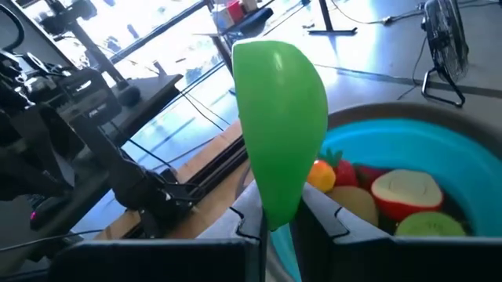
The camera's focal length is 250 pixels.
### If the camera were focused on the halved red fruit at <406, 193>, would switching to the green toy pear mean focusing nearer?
yes

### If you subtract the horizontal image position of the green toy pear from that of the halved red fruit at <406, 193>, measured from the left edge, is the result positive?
yes

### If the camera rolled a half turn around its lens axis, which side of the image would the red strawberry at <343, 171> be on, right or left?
left

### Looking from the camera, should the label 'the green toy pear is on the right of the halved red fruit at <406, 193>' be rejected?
yes

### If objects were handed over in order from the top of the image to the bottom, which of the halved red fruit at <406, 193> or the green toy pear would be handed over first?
the green toy pear

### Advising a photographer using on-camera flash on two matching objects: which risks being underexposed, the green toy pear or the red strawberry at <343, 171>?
the red strawberry

